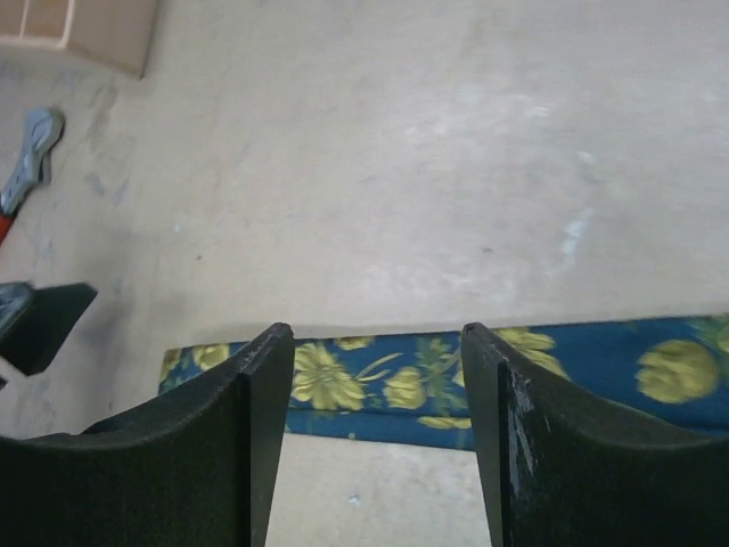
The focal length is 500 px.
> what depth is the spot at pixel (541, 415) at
7.8 cm.
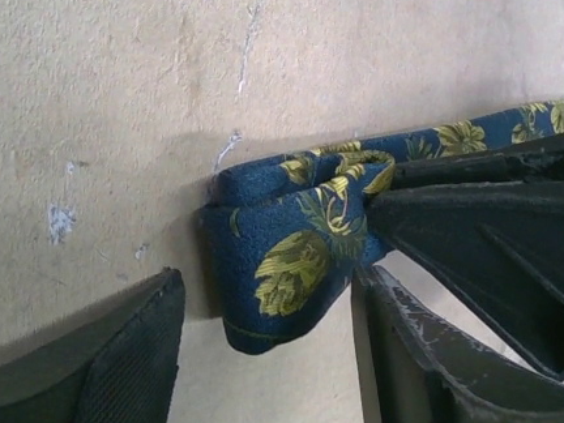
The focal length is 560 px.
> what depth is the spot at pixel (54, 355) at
9.2 cm.
